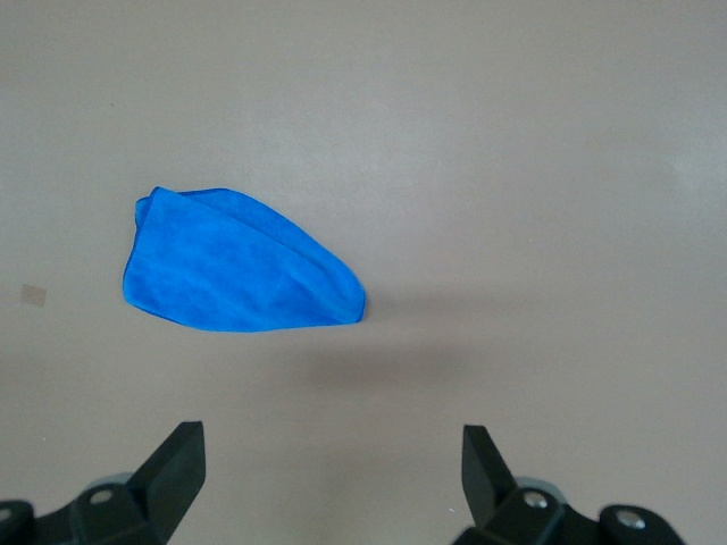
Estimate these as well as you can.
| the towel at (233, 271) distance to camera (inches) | 22 |
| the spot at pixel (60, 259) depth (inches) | 22 |
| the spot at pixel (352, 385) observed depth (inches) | 23 |
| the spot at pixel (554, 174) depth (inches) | 22 |
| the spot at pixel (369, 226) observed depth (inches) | 22 |
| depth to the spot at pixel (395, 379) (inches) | 23 |
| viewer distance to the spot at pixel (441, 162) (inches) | 22 |
